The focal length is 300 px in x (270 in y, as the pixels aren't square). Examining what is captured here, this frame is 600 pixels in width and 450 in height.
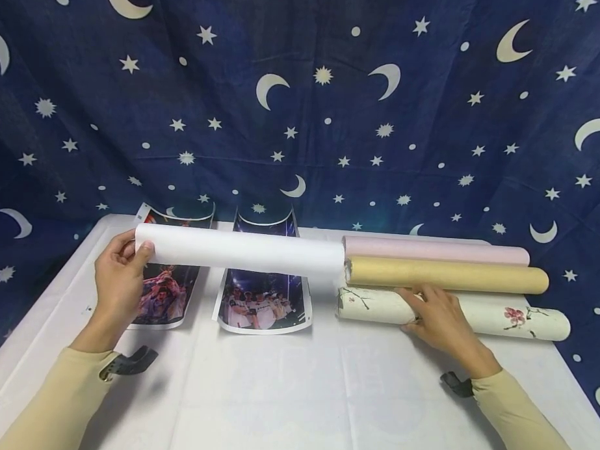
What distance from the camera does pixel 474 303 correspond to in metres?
0.59

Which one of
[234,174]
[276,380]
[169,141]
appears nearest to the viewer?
[276,380]

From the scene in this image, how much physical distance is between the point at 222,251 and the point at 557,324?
640 mm

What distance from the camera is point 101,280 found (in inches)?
15.98

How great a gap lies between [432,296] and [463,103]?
41.6 cm

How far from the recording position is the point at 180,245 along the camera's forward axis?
48.9cm

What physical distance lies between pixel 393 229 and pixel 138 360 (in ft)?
2.11

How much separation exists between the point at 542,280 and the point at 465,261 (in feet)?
0.54

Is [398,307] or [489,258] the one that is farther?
[489,258]

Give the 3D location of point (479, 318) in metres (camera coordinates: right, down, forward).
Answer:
(0.337, 0.194, 0.564)

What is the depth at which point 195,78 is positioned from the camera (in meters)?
0.54

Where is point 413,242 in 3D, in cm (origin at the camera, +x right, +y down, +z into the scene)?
(25.7, 4.4, 68.3)

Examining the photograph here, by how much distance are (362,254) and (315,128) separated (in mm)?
308

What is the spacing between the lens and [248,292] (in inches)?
24.34

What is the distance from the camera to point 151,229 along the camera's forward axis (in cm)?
46.3

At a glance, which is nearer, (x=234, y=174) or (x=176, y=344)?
(x=176, y=344)

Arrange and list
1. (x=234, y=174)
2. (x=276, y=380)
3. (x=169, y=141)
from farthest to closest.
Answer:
1. (x=234, y=174)
2. (x=169, y=141)
3. (x=276, y=380)

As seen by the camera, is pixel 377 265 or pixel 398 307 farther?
pixel 377 265

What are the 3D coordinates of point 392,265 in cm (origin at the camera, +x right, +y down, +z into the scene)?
(19.2, 9.5, 62.7)

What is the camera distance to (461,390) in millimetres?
464

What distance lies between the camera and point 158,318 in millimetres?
564

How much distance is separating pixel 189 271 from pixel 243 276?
0.11m

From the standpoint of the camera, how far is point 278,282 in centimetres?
64.5
